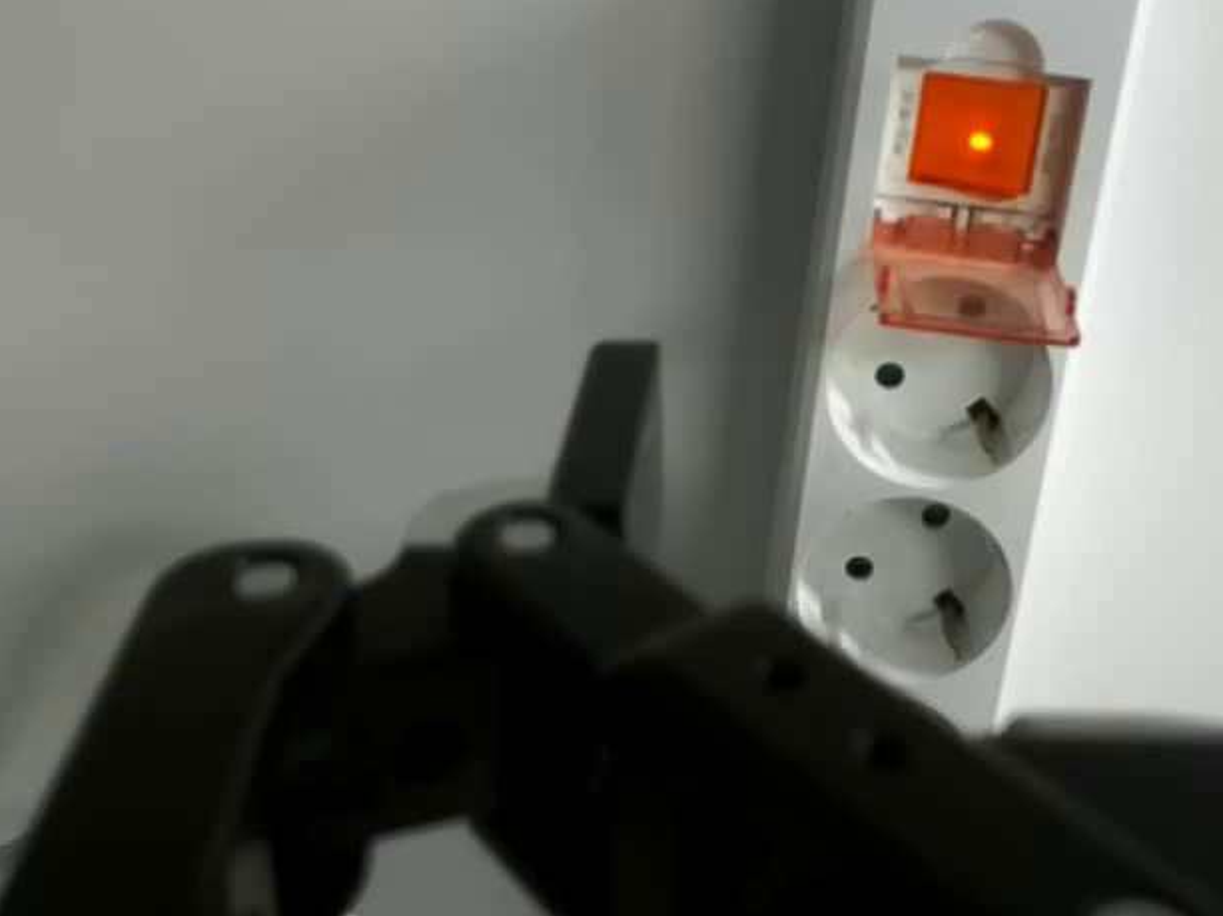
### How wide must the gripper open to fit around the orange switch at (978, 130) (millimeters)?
21 mm.

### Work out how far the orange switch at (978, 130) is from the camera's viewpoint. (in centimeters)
24.8 cm.

